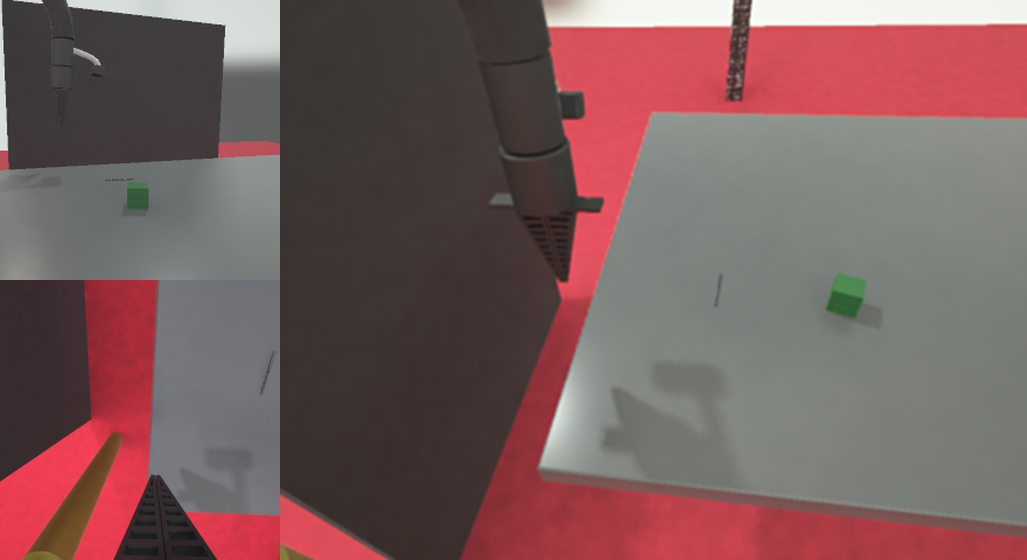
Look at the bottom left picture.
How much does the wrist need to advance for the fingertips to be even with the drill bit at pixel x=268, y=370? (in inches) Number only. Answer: 3.8
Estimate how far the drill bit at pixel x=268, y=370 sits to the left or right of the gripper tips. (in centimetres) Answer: 16.4 right
